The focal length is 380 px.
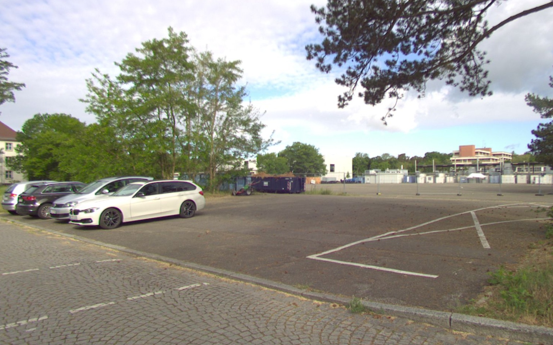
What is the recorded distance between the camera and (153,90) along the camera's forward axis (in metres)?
23.1

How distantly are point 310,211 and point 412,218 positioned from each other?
4311 millimetres

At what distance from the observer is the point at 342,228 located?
10440 millimetres

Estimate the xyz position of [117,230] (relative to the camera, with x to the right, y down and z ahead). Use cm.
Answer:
(-482, 173, 1187)

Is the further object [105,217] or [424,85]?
[105,217]

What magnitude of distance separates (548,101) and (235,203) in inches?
1494

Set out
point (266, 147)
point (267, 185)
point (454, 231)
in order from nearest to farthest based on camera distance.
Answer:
point (454, 231), point (266, 147), point (267, 185)

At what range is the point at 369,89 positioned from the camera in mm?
12263

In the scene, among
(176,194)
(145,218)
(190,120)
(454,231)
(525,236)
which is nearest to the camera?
(525,236)

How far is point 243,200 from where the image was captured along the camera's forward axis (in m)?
23.6

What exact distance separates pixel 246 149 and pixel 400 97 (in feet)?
48.4

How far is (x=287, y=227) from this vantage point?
36.5 feet

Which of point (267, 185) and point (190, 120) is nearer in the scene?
point (190, 120)

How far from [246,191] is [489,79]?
61.9ft

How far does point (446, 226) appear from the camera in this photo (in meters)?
10.2

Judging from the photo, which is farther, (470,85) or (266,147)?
(266,147)

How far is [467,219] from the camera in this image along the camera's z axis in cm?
1132

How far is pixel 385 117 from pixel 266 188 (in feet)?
83.3

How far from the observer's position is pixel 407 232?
954cm

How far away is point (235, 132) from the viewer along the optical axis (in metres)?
26.0

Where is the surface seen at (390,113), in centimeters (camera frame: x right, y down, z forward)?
(380, -191, 1237)

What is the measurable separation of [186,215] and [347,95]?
722cm

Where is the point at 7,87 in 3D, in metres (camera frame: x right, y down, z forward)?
(-46.95, -14.51, 69.13)
